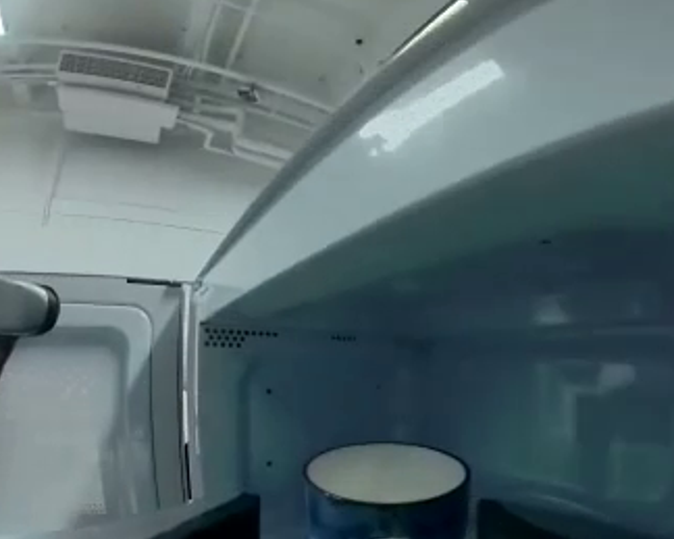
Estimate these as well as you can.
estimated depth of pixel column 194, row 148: 322 cm
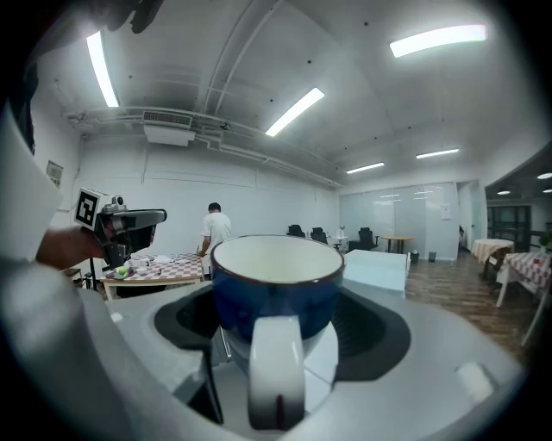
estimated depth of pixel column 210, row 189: 284 cm
